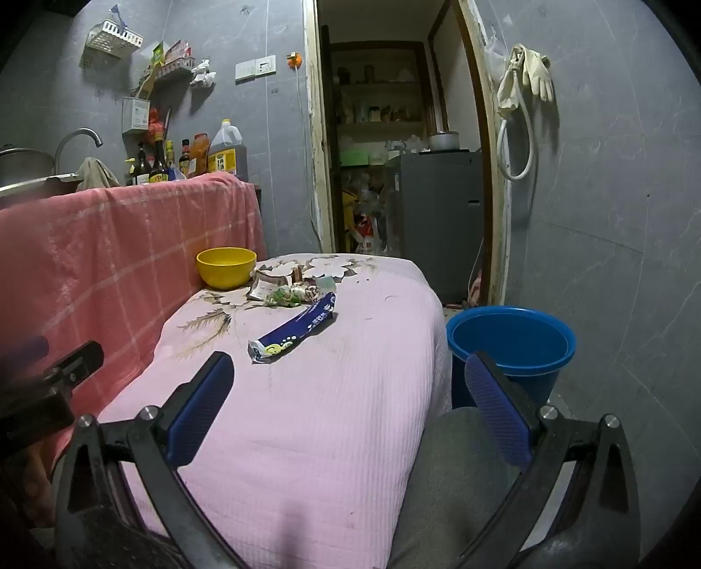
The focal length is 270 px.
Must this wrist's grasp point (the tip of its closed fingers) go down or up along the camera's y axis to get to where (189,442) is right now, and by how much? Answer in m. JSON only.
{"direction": "down", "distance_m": 0.018}

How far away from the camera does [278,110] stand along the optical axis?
0.846m

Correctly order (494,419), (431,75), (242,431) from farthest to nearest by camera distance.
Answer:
(431,75), (242,431), (494,419)

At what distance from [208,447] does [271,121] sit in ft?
3.329

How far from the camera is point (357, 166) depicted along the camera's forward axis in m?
1.976

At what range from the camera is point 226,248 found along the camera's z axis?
2.013 ft

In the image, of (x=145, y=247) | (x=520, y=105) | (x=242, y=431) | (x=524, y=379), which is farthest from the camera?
(x=520, y=105)

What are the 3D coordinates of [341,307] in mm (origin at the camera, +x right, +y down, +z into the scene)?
(-7, 44, 406)

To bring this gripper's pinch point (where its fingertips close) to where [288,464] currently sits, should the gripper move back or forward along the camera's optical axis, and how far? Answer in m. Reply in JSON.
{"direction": "forward", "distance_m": 0.039}

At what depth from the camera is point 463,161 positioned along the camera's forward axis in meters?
1.220

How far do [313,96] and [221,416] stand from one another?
102.4 centimetres

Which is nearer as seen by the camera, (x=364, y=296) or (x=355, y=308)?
(x=355, y=308)

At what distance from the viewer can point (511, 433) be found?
0.063 meters

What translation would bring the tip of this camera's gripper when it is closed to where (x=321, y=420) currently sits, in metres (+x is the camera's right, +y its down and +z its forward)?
(-0.022, 0.088, 0.082)

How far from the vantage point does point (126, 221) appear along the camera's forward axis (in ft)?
1.022

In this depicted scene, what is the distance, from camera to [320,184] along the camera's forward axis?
3.085ft

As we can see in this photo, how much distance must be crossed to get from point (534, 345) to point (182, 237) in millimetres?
792

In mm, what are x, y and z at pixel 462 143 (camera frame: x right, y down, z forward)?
(781, -901, 1517)

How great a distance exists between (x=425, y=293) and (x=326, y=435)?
0.289 meters

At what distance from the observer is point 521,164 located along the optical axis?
2.724ft

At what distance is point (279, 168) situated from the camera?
91.8cm

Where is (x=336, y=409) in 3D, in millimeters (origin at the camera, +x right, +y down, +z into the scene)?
(-8, 120, 223)

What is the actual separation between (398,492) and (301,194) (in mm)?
945

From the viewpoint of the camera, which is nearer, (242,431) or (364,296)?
(242,431)

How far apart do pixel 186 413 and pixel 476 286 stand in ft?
4.834

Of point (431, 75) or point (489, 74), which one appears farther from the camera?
point (431, 75)

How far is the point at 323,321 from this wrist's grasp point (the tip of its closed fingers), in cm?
24.3
